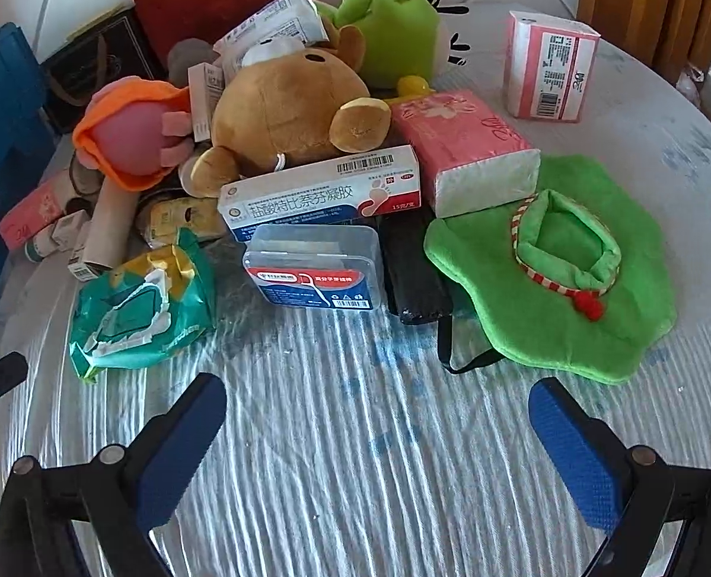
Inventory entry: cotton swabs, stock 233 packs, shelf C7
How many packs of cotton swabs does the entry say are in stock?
233 packs.
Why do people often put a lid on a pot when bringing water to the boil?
A lid traps heat and steam, so the water boils sooner.
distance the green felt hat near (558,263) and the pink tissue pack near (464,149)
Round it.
10 cm
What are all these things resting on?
A table with a pale, wrinkled cover.
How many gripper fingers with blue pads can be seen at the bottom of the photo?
There are two gripper fingers with blue pads.
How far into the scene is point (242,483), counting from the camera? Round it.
21 cm
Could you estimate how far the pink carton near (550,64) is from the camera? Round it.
27 cm
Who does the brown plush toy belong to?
Can't tell from the photo.
